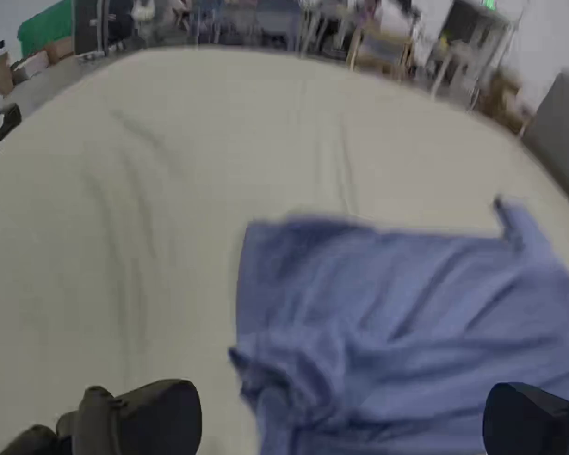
Tell me the distance from the camera to the spot at pixel [298, 329]. (Unit: cm)
21.5 cm.
Estimate the camera's range to the spot at pixel [333, 252]. (Unit: cm)
27.4 cm.
Give the 3D distance separating the spot at pixel [431, 353] and the spot at pixel [533, 143]. (Unit: cm)
135.5 cm.
Is the separation between the spot at pixel [533, 143] and the camera under 40 cm? Answer yes or no.
No.
whether the spot at pixel [517, 183] is farther from the viewer than the spot at pixel [431, 353]
Answer yes or no.
Yes.
Along the viewing direction, how far away is the spot at pixel [447, 439] (cm)?
14.5 cm.
The spot at pixel [523, 372]: less than 40 cm from camera? Answer yes or no.
Yes.
